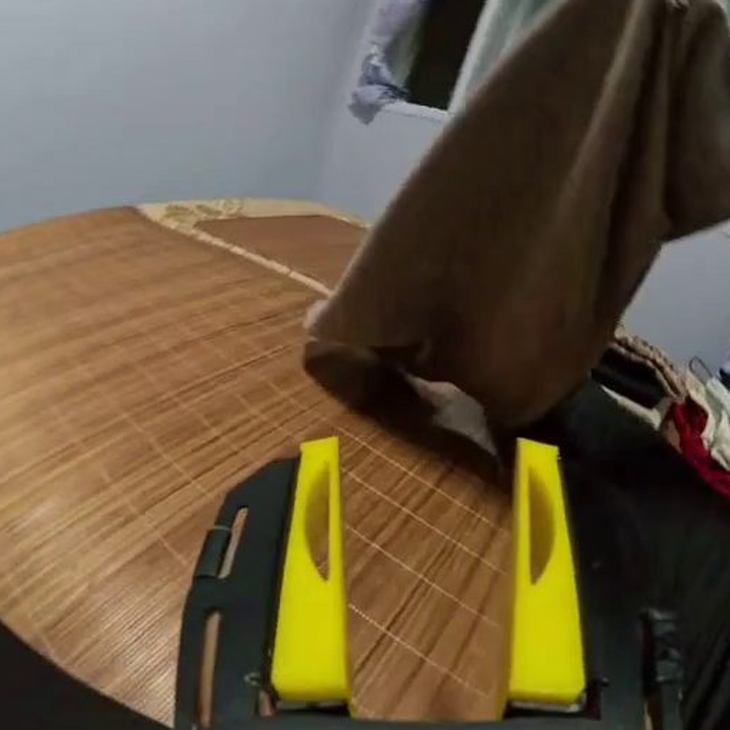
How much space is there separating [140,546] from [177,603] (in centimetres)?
8.9

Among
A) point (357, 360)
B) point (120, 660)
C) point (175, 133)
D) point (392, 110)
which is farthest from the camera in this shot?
point (392, 110)

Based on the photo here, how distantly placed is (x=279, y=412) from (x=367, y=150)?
3.320 metres

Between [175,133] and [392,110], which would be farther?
[392,110]

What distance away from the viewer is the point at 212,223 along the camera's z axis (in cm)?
157.8

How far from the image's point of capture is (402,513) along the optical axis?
1.774ft

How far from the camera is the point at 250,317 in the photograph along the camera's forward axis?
0.933 metres

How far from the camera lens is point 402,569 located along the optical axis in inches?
18.20

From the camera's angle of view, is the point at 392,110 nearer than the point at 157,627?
No

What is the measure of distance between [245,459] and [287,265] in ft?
2.793

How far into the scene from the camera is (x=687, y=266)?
2175mm

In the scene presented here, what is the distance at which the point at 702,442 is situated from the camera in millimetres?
864

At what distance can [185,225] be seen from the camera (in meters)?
1.513

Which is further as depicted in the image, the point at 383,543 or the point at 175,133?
the point at 175,133

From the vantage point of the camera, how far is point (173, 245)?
4.203ft

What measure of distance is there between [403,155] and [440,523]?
3330mm

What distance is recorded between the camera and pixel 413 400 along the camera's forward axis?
0.791 meters

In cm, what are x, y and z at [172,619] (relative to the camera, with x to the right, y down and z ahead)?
(-21.6, 25.3, 34.7)

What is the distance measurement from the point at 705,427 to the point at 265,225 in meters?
1.787

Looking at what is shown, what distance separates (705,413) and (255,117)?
3242 mm

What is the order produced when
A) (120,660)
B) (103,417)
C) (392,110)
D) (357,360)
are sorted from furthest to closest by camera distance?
1. (392,110)
2. (357,360)
3. (103,417)
4. (120,660)

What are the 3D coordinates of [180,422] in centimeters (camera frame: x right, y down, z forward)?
(-29.0, 7.8, 59.9)

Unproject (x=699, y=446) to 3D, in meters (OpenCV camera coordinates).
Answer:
(0.936, 0.188, 0.863)
